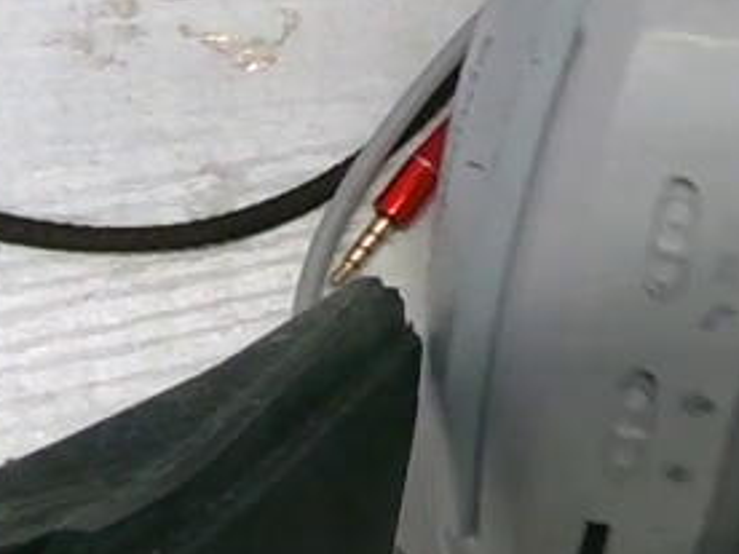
Q1. Has the spot at pixel <702, 135> got more than 0.2 metres of space between it and the camera?
A1. Nope.

Q2. Depth of the spot at pixel <502, 359> from the viewer? Answer in m.
A2. ~0.13 metres.

Q3. Any idea how far the spot at pixel <502, 359> is from the spot at pixel <49, 426>? Answer in m.
A3. ~0.10 metres.

Q4. What depth does the camera see the spot at pixel <210, 207> at? Answer in m.
A4. ~0.21 metres.

Q5. Which is farther away in this picture, the spot at pixel <145, 46> or the spot at pixel <673, 547>?
A5. The spot at pixel <145, 46>.

Q6. Guess how far the spot at pixel <49, 426> is from the lens. Answer in m.
A6. ~0.20 metres.

Q7. For this image, determine the depth of the spot at pixel <38, 250>. Answer in m.
A7. ~0.21 metres.

